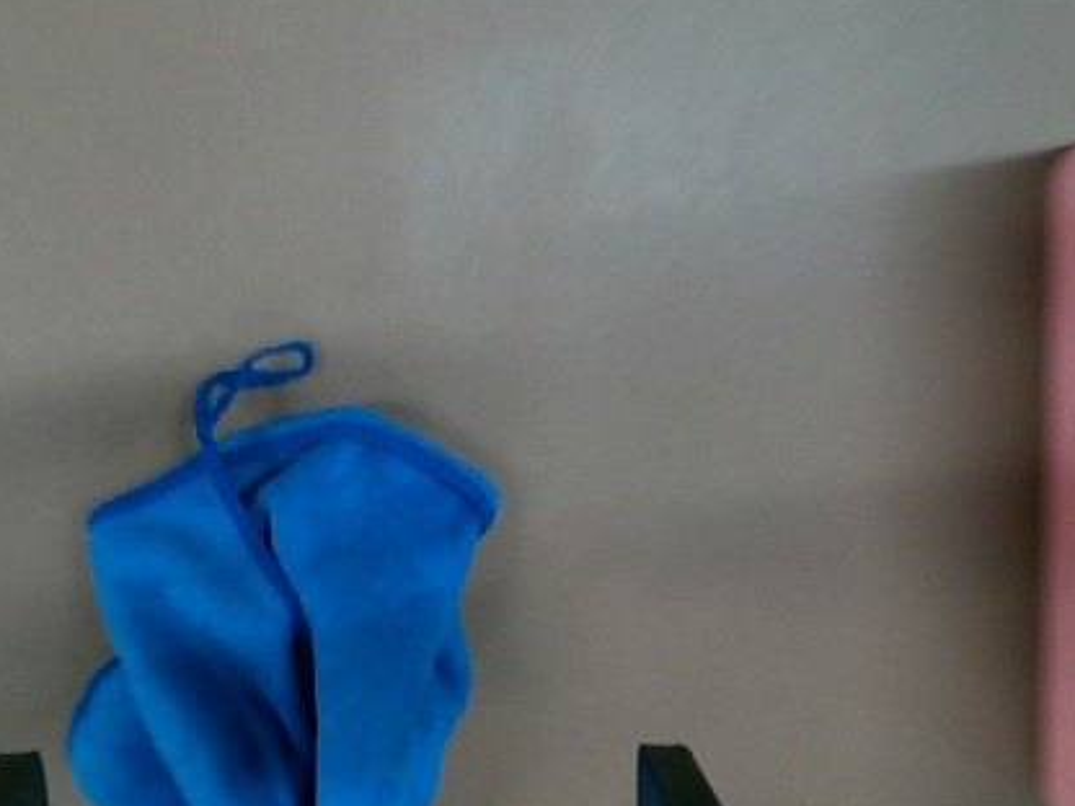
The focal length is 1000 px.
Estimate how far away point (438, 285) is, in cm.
29.7
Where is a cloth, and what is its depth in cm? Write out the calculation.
Pixel: (267, 722)
Endpoints: (97, 512), (438, 769)
Size in pixels = sqrt((438 - 97)^2 + (769 - 512)^2) = 427 px
Real size ≈ 11.4 cm
Distance from the camera = focal length * real size / size in pixels = 1000 * 11.4 / 427 = 26.7 cm
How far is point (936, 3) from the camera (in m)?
0.288
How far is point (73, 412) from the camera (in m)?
0.300
